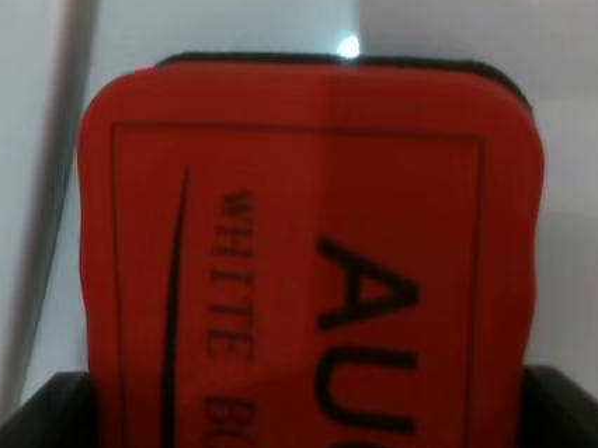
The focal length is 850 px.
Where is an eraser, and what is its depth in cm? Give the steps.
Pixel: (312, 299)
Endpoints: (83, 288), (534, 288)
Size in the image = 534 - 83 = 451 px
Physical size ≈ 4.9 cm
Depth = focal length × physical size / size in the image = 850 × 4.9 / 451 = 9.2 cm
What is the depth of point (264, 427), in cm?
9.6
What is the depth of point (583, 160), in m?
0.11
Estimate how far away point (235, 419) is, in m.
0.10
